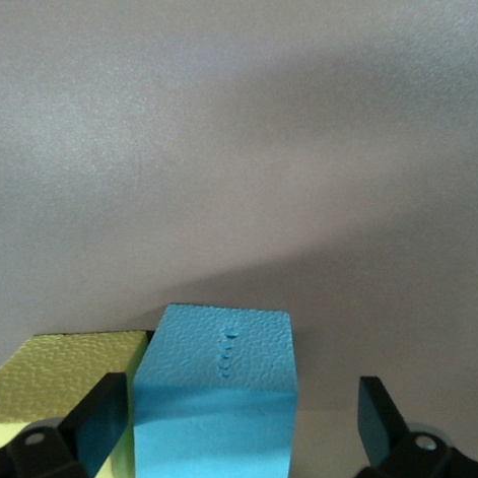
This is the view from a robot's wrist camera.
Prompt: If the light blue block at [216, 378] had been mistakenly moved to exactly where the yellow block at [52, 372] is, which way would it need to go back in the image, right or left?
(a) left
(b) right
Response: b

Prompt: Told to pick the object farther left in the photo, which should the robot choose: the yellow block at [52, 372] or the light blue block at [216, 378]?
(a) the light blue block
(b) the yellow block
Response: b

